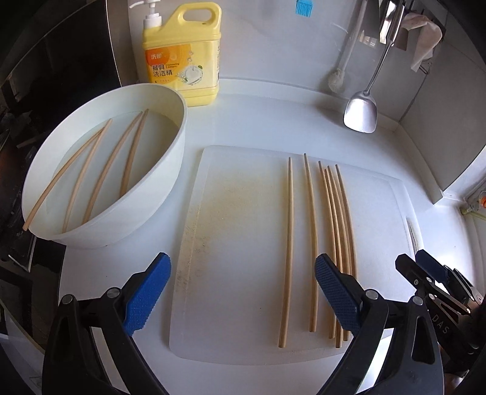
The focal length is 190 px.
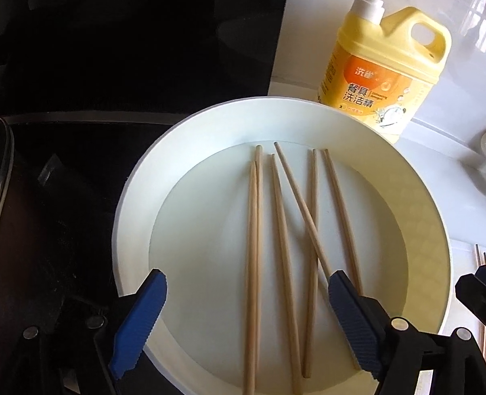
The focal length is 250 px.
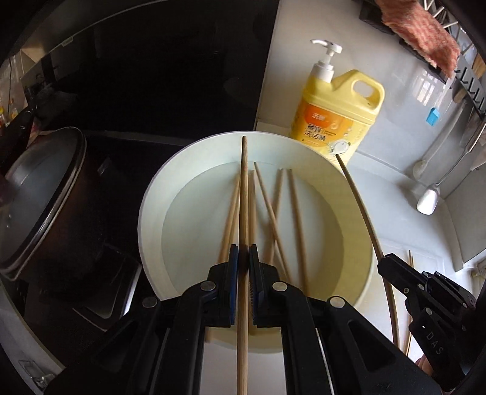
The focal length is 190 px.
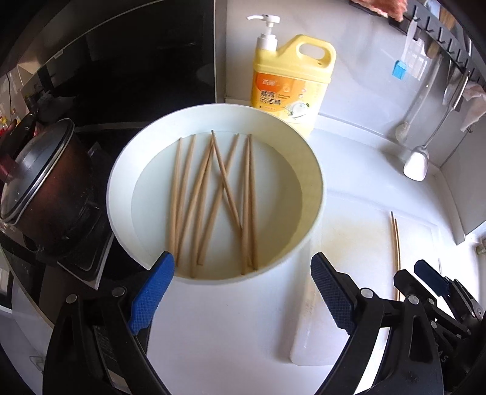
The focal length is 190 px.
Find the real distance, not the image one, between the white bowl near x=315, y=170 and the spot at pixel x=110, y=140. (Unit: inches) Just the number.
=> 18.6
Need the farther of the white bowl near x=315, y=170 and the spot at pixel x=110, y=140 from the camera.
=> spot at pixel x=110, y=140
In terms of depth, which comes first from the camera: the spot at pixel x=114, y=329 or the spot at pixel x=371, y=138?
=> spot at pixel x=114, y=329
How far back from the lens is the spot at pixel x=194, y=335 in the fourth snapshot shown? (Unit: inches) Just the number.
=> 7.3
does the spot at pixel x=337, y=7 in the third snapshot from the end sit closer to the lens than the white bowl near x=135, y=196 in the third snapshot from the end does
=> no
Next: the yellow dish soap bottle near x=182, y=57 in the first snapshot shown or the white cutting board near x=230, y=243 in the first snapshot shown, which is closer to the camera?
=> white cutting board
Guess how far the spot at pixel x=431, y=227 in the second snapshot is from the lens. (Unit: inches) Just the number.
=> 7.7
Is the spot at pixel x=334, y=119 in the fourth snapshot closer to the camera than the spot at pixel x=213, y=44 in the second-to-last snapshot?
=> no
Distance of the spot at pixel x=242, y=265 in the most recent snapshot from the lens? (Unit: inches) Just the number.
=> 8.4
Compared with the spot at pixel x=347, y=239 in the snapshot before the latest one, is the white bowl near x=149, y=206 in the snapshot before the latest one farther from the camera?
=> no
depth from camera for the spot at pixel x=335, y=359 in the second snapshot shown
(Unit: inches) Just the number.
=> 6.5
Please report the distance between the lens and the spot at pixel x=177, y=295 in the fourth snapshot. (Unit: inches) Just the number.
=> 8.3
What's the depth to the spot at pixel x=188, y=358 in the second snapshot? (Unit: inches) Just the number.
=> 6.1
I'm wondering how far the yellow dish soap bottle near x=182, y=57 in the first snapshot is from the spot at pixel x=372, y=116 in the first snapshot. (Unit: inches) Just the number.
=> 16.3
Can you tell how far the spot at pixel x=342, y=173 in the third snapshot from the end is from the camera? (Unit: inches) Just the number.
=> 10.6
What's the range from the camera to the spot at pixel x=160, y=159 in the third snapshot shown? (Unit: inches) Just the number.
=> 13.0
